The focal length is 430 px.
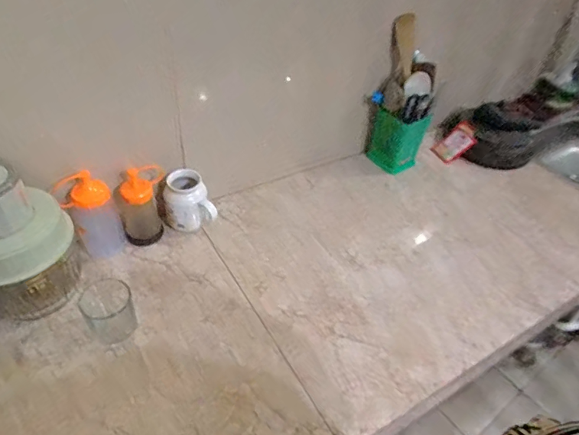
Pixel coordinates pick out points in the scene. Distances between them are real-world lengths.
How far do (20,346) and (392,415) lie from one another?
57.6cm

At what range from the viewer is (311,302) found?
78.2 cm

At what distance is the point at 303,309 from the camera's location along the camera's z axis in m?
0.767

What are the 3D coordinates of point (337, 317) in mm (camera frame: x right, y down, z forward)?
(84, 175, 762)

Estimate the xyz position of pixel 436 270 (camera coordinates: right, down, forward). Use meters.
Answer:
(0.287, 0.104, 0.843)

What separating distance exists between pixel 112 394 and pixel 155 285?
0.201 m

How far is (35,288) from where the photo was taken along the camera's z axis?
2.336 ft

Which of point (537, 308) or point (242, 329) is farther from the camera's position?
point (537, 308)

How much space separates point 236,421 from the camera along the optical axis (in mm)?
620

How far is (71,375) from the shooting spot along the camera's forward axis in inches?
25.47

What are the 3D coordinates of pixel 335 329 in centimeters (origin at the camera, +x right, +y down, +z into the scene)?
(8.0, 19.2, 74.3)

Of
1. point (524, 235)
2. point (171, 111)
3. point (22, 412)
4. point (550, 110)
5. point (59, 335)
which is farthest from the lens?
point (550, 110)

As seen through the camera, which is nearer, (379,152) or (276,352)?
(276,352)

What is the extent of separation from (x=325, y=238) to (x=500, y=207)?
1.355ft

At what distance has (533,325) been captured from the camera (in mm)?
742

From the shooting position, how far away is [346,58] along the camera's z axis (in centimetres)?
98.6

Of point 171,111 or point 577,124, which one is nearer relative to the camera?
point 171,111

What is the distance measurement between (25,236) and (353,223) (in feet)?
1.950

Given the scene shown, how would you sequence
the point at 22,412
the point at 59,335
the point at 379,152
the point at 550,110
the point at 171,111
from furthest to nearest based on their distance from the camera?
the point at 550,110 > the point at 379,152 > the point at 171,111 > the point at 59,335 > the point at 22,412

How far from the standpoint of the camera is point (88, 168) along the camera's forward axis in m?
0.800

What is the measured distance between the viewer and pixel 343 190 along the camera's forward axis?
1.009 m

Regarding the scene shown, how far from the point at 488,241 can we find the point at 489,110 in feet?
1.403

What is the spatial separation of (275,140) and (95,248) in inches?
18.67
